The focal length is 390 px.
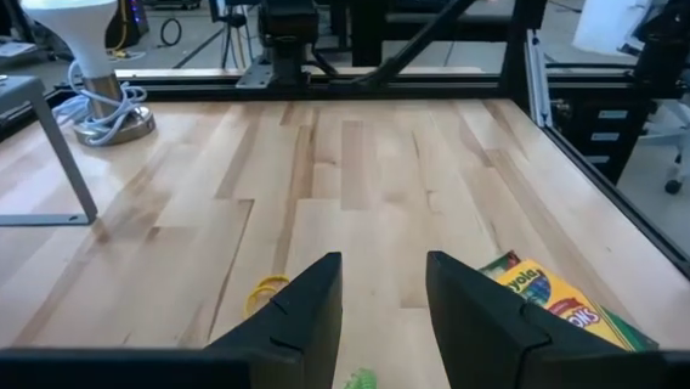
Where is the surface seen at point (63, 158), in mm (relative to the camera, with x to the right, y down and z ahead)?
(-238, -30, 334)

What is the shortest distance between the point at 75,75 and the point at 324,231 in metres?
0.40

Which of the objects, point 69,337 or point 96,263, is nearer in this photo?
point 69,337

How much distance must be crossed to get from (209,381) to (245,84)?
0.66m

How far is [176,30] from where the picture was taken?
4.76 m

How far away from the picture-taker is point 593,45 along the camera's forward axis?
139.62 inches

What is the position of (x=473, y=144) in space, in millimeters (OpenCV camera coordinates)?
(165, -65, 502)

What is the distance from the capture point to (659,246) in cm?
33.3

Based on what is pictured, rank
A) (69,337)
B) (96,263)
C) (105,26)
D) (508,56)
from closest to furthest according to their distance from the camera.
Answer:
(69,337) → (96,263) → (105,26) → (508,56)

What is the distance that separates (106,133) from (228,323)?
14.28 inches

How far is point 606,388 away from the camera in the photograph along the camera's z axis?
43 millimetres

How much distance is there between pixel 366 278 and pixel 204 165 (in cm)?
25.9

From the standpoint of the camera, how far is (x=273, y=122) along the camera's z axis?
570 millimetres

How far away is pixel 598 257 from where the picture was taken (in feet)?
1.06

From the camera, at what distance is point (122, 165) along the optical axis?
0.47m

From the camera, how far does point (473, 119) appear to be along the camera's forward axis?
22.46 inches

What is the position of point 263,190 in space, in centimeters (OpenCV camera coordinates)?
(-8.7, -0.4, 41.9)

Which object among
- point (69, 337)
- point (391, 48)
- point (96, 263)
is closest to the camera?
point (69, 337)

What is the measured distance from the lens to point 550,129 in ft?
1.77

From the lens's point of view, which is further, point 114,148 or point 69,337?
point 114,148

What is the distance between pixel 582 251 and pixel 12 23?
5226mm

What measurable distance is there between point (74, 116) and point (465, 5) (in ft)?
1.86

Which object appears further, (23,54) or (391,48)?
(23,54)
